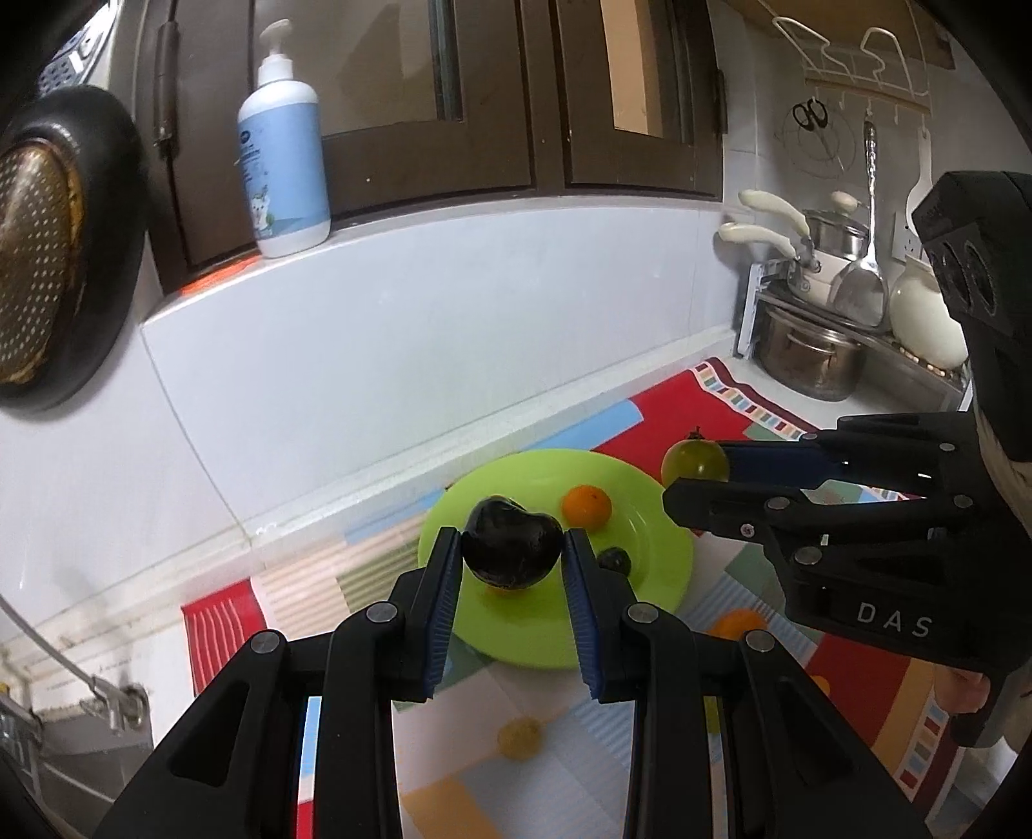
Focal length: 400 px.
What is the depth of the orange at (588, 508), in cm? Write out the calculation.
True size ≈ 4.3 cm
Edge pixels: (561, 501), (611, 514)
Apparent size = √((611 − 561)² + (514 − 501)²) = 52 px
Depth = focal length × true size / apparent size = 400 × 4.3 / 52 = 33.1 cm
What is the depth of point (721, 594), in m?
0.264
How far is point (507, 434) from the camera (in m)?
0.385
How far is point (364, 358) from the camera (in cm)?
28.3
